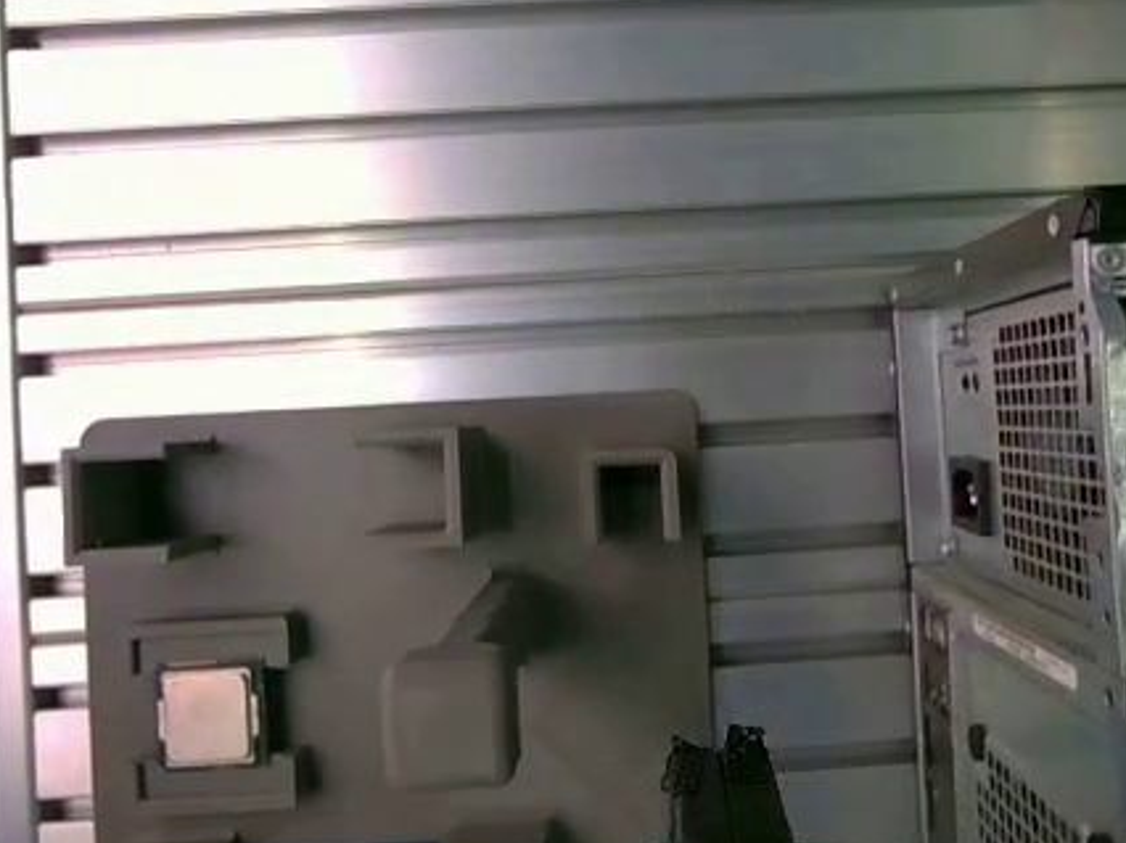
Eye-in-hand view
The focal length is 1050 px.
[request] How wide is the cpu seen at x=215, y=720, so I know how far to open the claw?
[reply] Just about 3.5 cm.
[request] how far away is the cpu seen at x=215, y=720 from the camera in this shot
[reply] It's 35.4 cm away.
